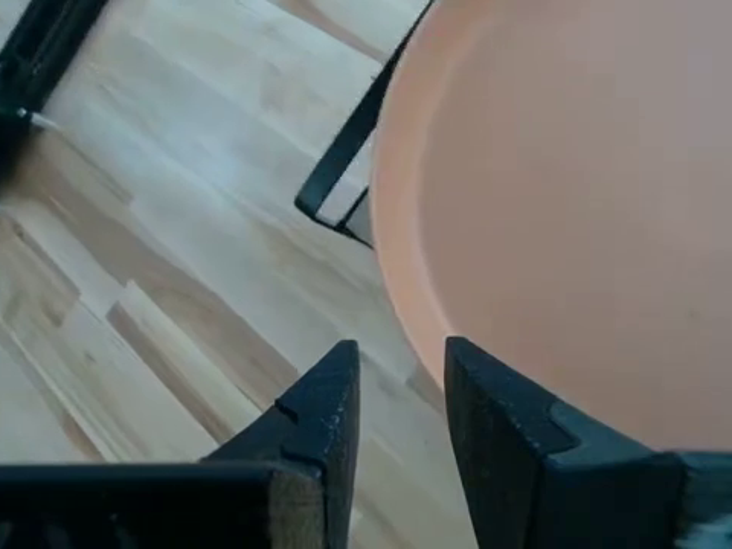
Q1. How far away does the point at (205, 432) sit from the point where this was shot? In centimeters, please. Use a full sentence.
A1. Measured from the camera, the point at (205, 432) is 38.8 cm away.

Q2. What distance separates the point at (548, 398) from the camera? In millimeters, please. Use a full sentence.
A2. Along the camera's viewing axis, the point at (548, 398) is 75 mm out.

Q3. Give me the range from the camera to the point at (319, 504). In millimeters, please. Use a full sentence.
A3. The estimated depth of the point at (319, 504) from the camera is 52 mm.

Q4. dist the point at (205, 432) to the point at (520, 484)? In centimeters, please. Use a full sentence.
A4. The point at (205, 432) and the point at (520, 484) are 36.6 cm apart.

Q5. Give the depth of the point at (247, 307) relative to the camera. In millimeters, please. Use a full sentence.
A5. Seen from the camera, the point at (247, 307) lies at a depth of 390 mm.

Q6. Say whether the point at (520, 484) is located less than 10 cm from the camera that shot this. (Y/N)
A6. Y.

